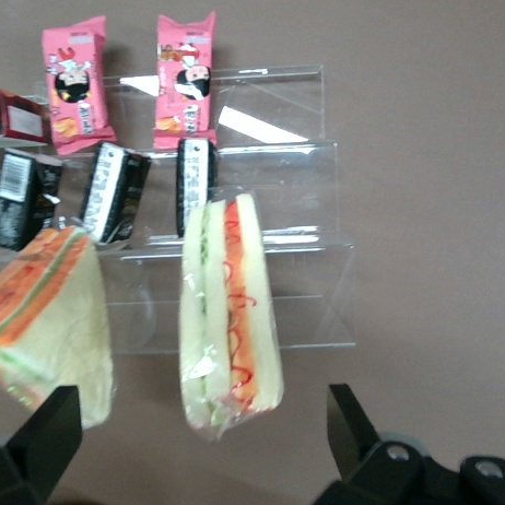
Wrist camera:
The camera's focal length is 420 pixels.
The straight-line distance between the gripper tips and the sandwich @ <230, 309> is 8.5 centimeters.
